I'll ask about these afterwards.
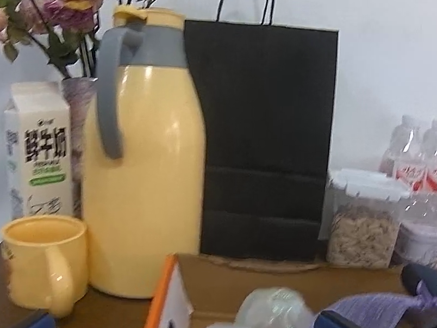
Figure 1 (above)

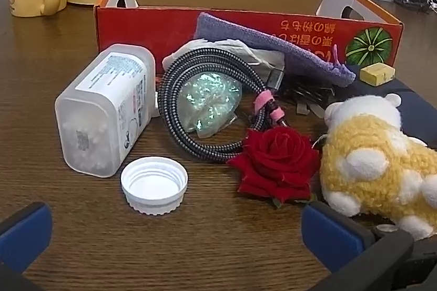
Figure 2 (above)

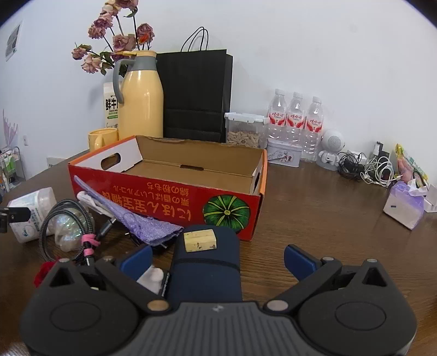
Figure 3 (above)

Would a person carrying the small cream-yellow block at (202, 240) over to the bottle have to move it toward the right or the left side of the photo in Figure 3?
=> Right
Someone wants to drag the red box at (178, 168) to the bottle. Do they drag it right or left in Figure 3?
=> Right
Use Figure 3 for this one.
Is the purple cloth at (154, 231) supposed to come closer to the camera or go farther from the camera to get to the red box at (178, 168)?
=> Farther
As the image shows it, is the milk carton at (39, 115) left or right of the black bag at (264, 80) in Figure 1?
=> Left
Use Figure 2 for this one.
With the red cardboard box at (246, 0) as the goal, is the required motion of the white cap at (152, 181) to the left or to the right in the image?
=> Right
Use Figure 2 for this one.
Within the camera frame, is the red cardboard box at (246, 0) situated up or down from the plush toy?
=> Up
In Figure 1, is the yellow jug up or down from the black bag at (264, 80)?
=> Down
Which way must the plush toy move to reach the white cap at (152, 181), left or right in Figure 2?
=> Left
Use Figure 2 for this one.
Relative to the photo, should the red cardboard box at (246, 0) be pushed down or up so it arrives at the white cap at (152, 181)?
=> Down
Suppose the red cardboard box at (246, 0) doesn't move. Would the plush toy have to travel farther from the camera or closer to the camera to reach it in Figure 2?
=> Farther
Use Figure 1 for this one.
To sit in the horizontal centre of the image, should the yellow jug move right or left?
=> Right
